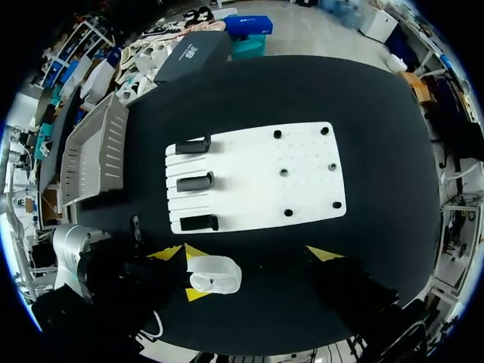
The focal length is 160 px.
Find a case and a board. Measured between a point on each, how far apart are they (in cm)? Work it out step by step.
Case: pixel (215, 274), depth ≈ 12.3 cm
Board: pixel (302, 170), depth ≈ 23.3 cm
Gap across the image ≈ 15.4 cm
Depth gap = 23.3 − 12.3 = 11.0 cm
Distance = √(gap across the image² + depth gap²) = √(15.4² + 11.0²) = 18.9 cm
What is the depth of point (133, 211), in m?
0.282
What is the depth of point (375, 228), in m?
0.217
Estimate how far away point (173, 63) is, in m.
0.434
